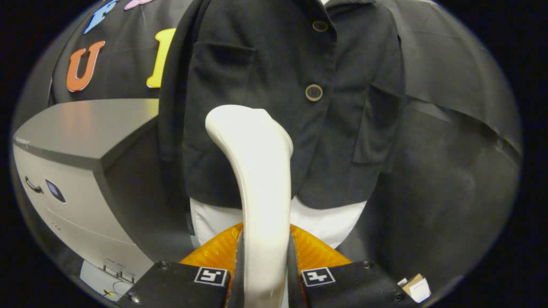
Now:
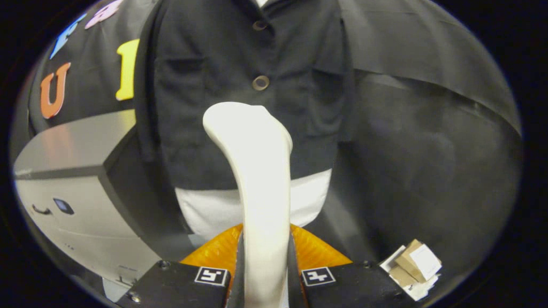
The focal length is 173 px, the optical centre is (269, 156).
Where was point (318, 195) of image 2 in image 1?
[345, 227]
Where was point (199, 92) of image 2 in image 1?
[242, 90]
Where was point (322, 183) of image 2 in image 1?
[354, 215]
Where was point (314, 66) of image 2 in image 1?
[372, 83]
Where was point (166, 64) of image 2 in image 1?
[208, 51]
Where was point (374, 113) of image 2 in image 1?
[412, 143]
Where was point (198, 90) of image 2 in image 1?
[242, 88]
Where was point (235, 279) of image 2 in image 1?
on the gripper
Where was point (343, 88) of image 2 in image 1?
[396, 113]
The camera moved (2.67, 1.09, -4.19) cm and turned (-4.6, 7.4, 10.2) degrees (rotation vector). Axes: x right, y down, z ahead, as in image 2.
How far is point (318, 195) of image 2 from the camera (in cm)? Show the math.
Same point in image 1: (345, 227)
Lens distortion: too large to triangulate
Depth by eye ≈ 37.2 cm
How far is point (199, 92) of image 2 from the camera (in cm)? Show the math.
Same point in image 1: (242, 90)
Lens distortion: too large to triangulate
Depth by eye ≈ 22.3 cm
